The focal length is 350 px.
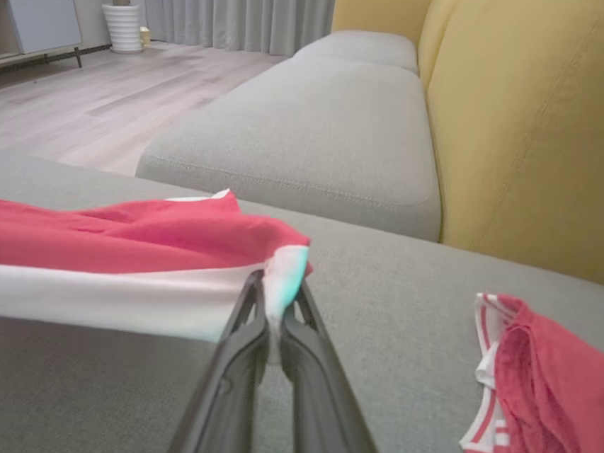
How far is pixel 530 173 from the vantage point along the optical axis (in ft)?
1.48

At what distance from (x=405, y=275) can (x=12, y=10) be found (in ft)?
9.01

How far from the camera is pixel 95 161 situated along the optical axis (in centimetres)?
129.9

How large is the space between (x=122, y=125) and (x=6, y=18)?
123.6 cm

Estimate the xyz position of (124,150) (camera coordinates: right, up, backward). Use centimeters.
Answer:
(-73.3, 31.5, -140.4)

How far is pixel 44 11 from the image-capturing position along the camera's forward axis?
2.13 metres

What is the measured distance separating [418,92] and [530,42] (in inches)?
28.37

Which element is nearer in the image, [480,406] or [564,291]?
[480,406]

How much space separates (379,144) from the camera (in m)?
0.69

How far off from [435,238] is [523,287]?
0.760 feet

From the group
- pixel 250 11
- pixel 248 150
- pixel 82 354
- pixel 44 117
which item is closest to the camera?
pixel 82 354

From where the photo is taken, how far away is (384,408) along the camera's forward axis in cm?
22.1

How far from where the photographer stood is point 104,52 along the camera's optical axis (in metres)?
3.07

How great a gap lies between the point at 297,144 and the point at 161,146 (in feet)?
0.83

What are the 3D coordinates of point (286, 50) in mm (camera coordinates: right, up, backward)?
(-159, 1720, -3534)

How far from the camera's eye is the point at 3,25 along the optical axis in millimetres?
1988

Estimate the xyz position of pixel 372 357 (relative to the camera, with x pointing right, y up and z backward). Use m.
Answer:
(0.051, -0.096, -0.252)

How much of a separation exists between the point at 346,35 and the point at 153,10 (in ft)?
8.19

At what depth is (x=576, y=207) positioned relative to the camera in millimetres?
442

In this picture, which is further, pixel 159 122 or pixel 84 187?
pixel 159 122

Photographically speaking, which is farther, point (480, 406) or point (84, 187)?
point (84, 187)

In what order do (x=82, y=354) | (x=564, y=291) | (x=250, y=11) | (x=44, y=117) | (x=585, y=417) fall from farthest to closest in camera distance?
(x=250, y=11) → (x=44, y=117) → (x=564, y=291) → (x=82, y=354) → (x=585, y=417)

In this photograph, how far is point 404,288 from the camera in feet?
1.07
